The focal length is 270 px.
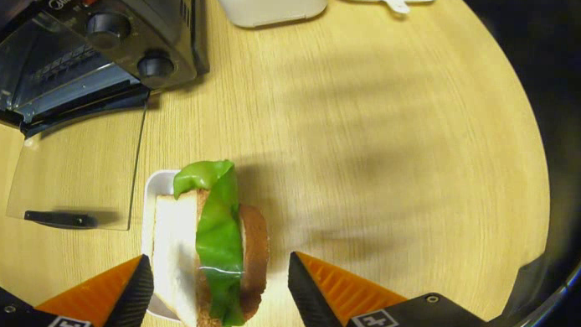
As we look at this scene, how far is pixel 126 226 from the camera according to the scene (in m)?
0.259

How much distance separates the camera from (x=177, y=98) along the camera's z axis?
0.280 meters

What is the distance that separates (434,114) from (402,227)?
0.432 ft

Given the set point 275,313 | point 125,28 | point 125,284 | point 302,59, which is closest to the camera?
point 125,284

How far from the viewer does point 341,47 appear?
27.5 centimetres

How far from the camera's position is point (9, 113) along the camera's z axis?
23.5cm

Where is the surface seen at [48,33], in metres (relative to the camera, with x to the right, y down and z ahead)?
(-0.396, -0.264, 0.281)

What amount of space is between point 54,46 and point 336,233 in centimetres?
49.0

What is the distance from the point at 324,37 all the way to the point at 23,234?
551mm

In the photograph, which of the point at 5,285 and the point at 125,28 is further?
the point at 5,285

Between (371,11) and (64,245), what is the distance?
531mm

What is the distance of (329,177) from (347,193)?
0.024 metres

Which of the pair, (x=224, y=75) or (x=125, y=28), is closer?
(x=125, y=28)

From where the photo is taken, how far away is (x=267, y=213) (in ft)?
0.836

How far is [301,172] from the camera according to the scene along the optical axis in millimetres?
259

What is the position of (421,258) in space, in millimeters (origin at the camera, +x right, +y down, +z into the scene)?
(136, 105, 234)

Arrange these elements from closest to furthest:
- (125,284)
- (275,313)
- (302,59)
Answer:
1. (125,284)
2. (275,313)
3. (302,59)

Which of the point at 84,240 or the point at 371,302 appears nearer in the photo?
the point at 371,302

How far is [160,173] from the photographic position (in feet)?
0.693

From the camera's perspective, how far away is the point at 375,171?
0.833 feet

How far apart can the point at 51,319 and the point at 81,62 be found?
36.9 centimetres

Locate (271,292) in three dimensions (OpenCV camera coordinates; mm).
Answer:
(-10, 142, 240)

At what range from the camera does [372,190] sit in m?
0.251
